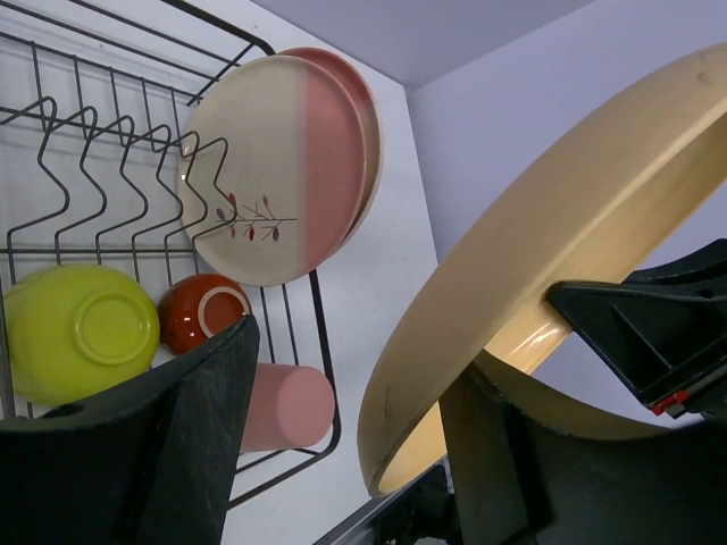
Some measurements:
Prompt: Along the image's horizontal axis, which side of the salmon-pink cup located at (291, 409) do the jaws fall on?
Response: right

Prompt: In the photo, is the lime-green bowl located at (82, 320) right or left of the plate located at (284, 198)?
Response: left

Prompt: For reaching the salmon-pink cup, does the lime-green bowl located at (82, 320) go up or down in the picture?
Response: down

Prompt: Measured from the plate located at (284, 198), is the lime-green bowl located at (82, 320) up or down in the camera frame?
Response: down

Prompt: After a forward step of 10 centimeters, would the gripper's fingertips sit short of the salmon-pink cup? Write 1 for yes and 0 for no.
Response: 0

